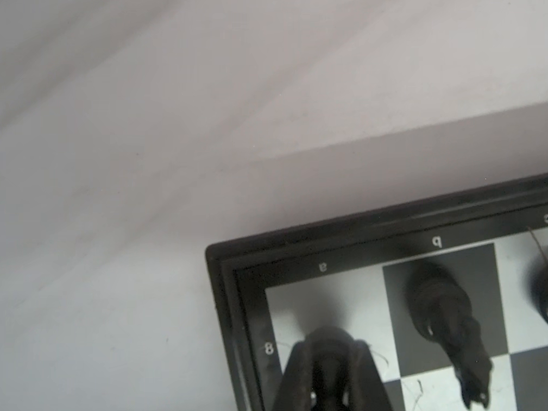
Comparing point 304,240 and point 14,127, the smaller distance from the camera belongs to point 304,240.
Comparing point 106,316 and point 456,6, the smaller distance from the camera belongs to point 456,6.
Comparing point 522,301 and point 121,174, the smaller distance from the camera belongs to point 522,301.
